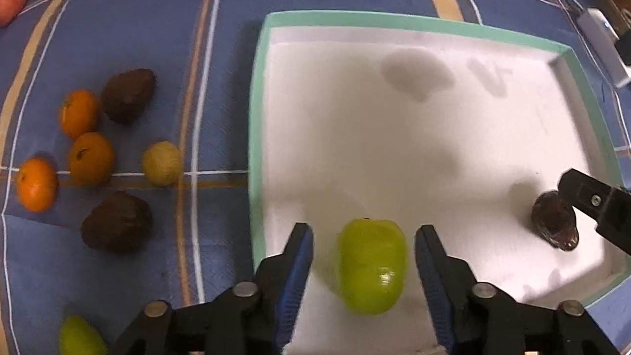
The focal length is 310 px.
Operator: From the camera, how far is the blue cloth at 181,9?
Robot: Measured from the camera, the blue cloth at 181,9 is 21.4 cm away.
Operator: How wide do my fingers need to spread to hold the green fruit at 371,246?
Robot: Width-wise, the green fruit at 371,246 comes in at 3.2 cm.
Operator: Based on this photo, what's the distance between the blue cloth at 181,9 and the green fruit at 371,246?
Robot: The distance separating the blue cloth at 181,9 and the green fruit at 371,246 is roughly 24.4 cm.
